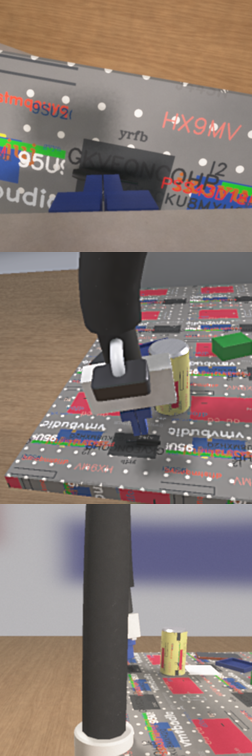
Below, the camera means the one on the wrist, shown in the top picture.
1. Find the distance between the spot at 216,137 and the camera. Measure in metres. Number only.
0.166
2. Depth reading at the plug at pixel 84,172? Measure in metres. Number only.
0.158
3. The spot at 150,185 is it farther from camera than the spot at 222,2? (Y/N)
N
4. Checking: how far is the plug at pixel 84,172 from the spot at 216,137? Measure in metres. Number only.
0.108
